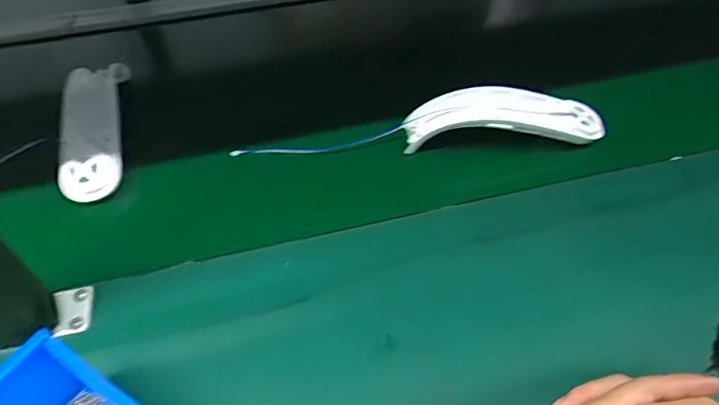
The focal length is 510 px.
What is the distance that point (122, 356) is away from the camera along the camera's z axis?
0.396 meters

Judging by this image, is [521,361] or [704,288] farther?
[521,361]

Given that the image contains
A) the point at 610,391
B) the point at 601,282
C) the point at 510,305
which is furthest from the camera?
the point at 510,305

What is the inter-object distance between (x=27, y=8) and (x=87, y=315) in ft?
2.680

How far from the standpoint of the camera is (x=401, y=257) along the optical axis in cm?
46.1

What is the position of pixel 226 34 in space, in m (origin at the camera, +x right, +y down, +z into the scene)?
(-0.241, -0.304, 0.927)

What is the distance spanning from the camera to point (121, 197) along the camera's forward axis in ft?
1.713

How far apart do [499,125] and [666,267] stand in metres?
0.206

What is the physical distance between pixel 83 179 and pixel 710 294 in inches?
22.92

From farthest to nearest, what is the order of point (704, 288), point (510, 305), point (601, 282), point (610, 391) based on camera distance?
1. point (510, 305)
2. point (601, 282)
3. point (704, 288)
4. point (610, 391)

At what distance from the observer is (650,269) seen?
491 millimetres

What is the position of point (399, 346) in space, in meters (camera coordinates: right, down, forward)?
(0.032, 0.114, 0.408)

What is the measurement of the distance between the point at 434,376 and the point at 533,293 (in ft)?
0.764

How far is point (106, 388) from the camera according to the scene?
0.307 m

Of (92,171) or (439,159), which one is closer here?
(92,171)

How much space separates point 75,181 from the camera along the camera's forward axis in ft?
1.572

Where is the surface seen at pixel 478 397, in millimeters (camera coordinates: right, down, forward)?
(91, 148, 389)

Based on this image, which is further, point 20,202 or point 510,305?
point 510,305

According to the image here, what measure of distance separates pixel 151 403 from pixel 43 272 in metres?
0.215

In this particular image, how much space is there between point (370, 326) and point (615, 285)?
275 millimetres

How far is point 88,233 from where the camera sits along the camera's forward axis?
0.516 meters

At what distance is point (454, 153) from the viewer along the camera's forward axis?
0.603 meters

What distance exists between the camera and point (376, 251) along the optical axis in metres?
0.452
